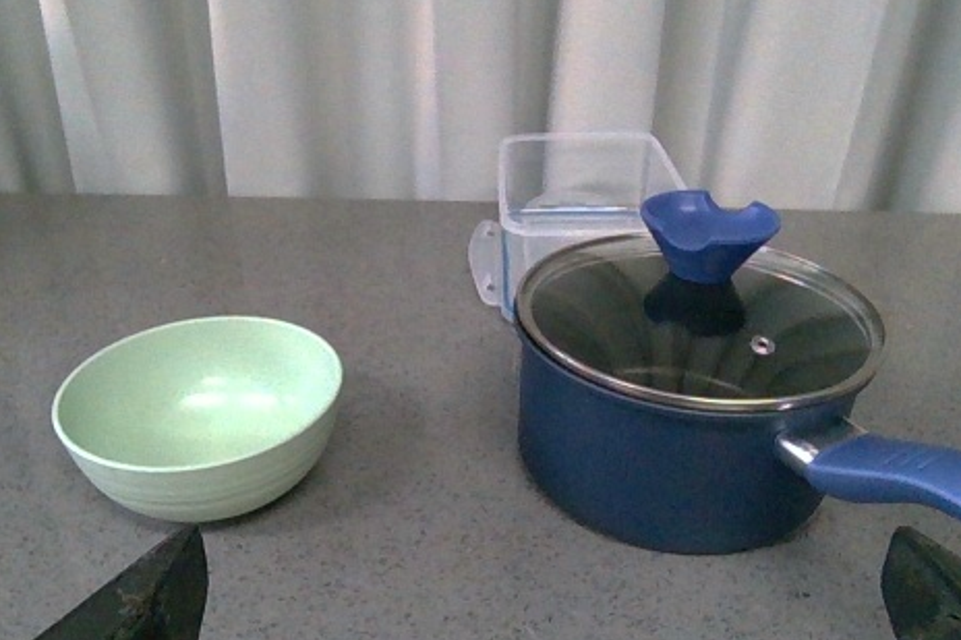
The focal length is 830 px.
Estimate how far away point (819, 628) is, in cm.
33.9
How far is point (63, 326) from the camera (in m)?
0.569
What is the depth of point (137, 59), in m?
0.727
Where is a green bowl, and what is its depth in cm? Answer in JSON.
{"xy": [195, 419], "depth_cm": 45.0}
